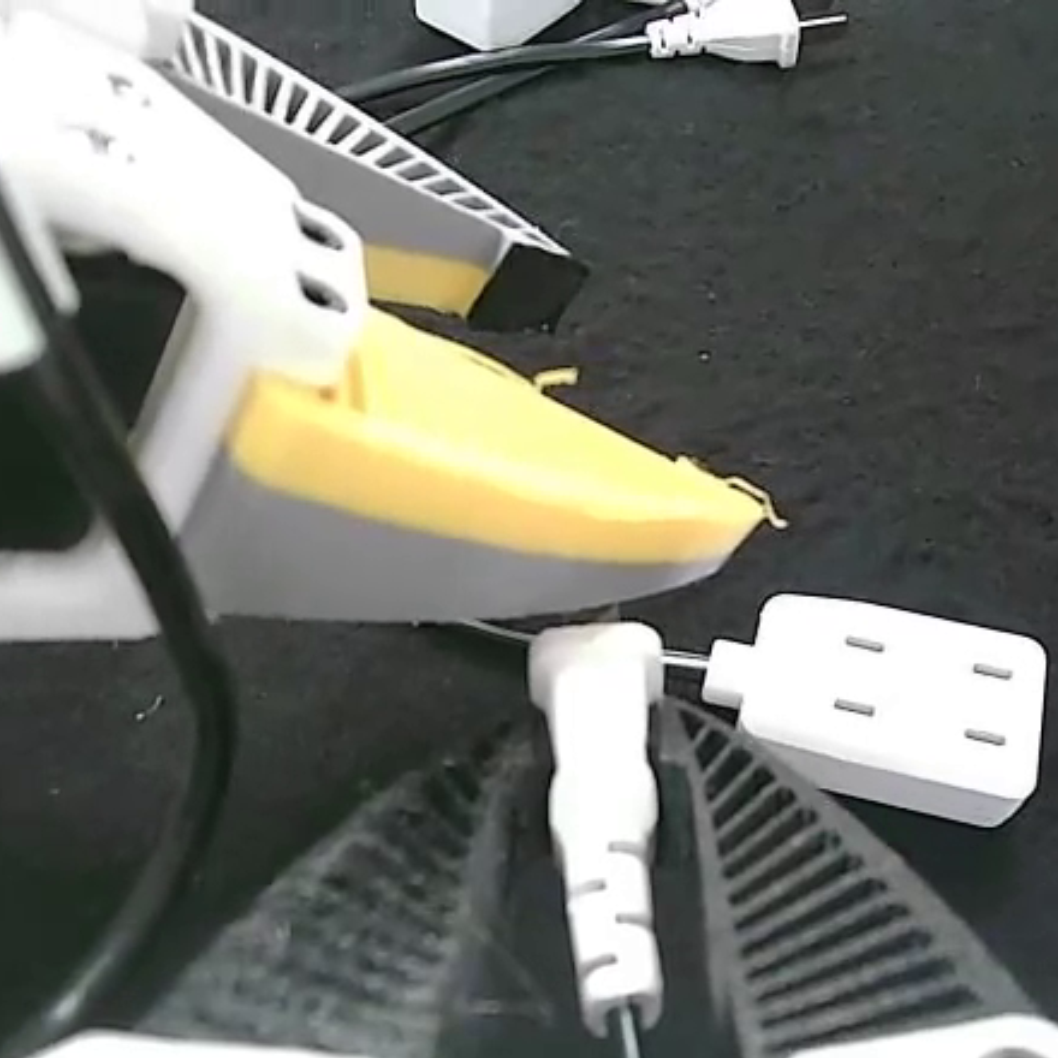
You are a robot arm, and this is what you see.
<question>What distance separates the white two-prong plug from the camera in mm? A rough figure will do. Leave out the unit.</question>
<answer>110</answer>
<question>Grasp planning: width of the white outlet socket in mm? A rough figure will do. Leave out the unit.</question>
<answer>32</answer>
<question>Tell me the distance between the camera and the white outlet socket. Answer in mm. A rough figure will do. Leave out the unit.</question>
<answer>180</answer>
